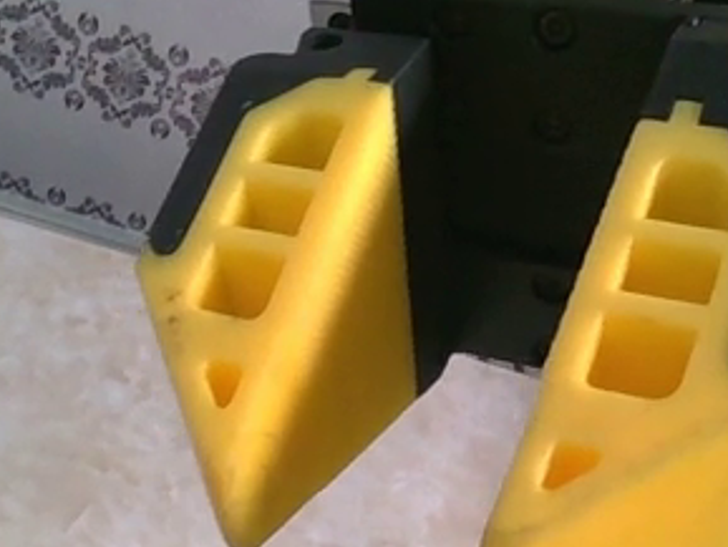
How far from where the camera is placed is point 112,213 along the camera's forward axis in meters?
0.757

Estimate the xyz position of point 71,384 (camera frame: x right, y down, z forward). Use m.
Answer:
(-0.161, 0.062, 0.555)

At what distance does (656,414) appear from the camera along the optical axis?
102 mm

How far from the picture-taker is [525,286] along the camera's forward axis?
0.571 feet

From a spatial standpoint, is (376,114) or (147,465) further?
(147,465)

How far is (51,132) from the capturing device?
0.723 meters

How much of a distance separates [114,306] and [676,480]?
0.552m

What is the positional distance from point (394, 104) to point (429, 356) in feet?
0.166

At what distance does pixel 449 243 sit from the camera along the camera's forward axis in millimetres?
176

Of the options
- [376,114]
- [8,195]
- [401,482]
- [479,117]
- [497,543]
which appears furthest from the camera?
[8,195]

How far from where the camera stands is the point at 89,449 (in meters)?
0.521

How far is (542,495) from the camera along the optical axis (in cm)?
10.0

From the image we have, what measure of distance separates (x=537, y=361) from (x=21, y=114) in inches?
24.05

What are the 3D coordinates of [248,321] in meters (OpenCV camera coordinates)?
(-0.014, 0.006, 0.123)

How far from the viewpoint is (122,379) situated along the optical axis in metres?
0.572

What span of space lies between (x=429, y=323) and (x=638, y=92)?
52mm

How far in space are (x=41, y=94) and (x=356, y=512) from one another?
14.52 inches

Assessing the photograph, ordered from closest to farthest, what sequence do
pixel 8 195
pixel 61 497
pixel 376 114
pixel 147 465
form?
pixel 376 114 → pixel 61 497 → pixel 147 465 → pixel 8 195

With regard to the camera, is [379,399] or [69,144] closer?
[379,399]

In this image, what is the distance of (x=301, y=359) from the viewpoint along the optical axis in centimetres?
12.4

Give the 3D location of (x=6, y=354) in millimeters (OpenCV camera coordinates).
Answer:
(-197, 46, 559)

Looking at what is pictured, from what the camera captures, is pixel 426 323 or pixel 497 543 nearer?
pixel 497 543
